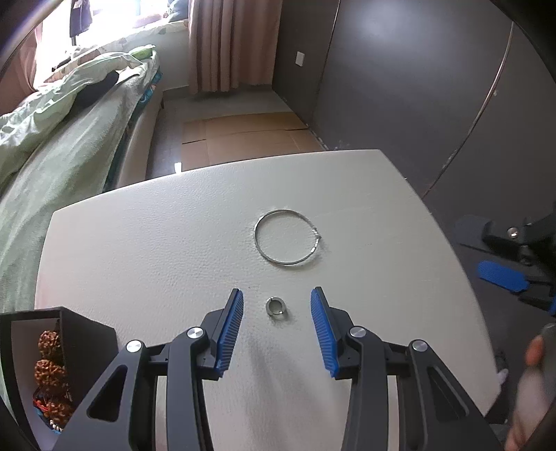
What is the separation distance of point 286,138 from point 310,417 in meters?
1.10

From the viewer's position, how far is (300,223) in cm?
17.9

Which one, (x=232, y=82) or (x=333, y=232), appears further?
(x=232, y=82)

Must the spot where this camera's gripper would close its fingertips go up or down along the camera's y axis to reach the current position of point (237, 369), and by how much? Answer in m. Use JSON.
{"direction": "down", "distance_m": 0.048}

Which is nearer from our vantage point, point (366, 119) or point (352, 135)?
point (366, 119)

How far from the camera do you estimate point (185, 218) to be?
0.17 meters

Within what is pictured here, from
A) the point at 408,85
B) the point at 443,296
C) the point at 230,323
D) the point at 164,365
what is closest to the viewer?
the point at 164,365

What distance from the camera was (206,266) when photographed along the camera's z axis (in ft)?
0.49

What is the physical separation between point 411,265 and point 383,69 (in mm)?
715

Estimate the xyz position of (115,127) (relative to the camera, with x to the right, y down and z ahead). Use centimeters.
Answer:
(-40.9, -27.9, 36.6)

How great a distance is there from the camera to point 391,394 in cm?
10.9

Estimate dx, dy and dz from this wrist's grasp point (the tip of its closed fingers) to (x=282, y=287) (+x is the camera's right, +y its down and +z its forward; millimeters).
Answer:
(3, 1, 18)

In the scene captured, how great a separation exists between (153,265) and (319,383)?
5.75 inches

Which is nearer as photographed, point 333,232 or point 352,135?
point 333,232

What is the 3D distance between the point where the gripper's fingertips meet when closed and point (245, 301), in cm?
2.6

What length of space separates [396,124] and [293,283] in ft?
2.22

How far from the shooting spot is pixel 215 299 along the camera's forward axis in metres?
0.14

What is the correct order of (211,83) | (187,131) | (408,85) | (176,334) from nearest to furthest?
(176,334), (408,85), (187,131), (211,83)

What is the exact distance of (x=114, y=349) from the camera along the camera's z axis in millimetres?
100

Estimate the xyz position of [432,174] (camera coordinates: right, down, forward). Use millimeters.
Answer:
(444, -182, 479)

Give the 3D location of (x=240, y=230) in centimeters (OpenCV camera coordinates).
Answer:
(-3.0, -0.6, 16.9)

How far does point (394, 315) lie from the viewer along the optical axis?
14.2 cm

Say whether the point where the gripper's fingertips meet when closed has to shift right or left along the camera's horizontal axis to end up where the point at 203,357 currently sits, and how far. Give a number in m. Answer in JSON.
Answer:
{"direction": "left", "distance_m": 0.026}

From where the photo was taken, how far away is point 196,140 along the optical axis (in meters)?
0.94

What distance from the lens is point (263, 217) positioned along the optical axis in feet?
0.58

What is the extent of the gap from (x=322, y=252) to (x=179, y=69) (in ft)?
5.40

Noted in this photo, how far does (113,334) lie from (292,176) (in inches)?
8.35
